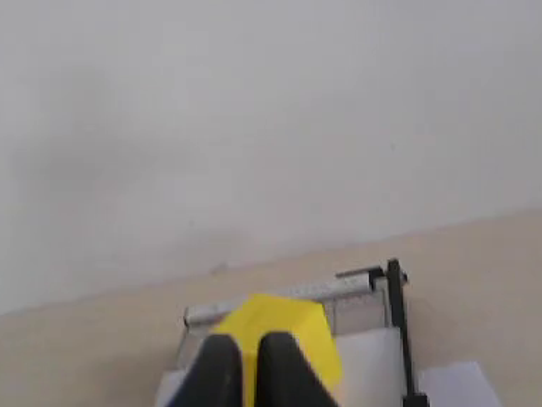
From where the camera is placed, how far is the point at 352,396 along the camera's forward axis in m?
0.461

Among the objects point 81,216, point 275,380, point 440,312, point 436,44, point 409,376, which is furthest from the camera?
point 81,216

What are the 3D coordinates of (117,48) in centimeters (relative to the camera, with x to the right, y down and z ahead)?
(-14.7, -14.8, 66.5)

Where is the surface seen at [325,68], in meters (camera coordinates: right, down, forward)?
(0.050, -0.124, 0.644)

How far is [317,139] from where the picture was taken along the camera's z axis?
0.677 metres

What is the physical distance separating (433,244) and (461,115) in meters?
0.126

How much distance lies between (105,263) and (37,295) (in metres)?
0.103

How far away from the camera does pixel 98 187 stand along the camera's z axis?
736 mm

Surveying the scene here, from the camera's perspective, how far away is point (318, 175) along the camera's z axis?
0.694m

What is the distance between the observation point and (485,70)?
24.62 inches

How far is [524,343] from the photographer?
1.681 feet

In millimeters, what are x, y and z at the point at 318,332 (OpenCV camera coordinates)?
(31, 84, 457)

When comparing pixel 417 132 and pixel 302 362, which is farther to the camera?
pixel 417 132

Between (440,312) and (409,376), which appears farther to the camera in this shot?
(440,312)

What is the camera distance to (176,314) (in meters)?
0.709

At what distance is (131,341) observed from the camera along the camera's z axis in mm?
687

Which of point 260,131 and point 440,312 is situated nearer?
point 440,312

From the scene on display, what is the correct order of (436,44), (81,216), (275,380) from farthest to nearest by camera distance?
(81,216) → (436,44) → (275,380)

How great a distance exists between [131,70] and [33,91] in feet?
0.355

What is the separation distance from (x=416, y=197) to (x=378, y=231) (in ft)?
0.175

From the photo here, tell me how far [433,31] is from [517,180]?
16.5 centimetres

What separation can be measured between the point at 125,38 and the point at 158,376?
0.314 meters

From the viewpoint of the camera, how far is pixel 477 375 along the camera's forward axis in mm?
498
